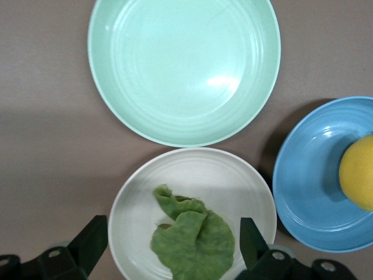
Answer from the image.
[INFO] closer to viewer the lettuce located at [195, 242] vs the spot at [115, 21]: The spot at [115, 21]
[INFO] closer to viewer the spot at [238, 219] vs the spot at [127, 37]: The spot at [127, 37]
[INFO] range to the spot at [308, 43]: 269 mm
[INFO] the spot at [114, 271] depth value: 291 mm
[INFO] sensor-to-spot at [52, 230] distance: 273 mm
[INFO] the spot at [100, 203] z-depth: 274 mm
